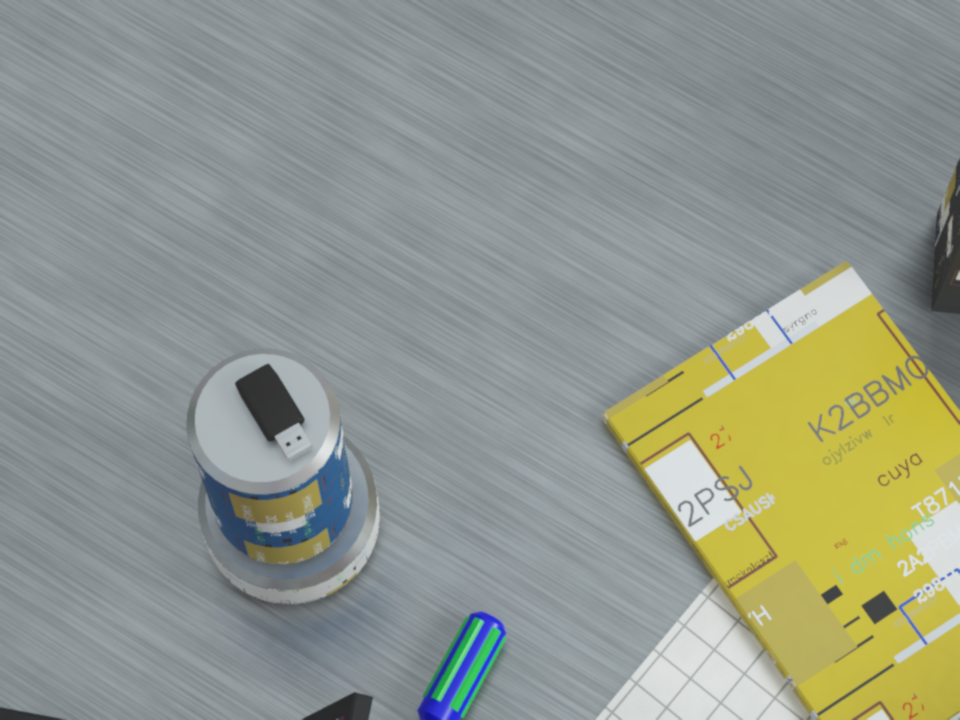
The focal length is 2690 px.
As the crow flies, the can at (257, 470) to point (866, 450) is 0.32 meters.
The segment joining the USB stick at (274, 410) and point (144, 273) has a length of 0.22 meters.
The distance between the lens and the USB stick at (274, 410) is 1.15 meters.
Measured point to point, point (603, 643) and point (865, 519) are 0.14 meters apart.
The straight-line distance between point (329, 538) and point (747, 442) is 0.21 meters.
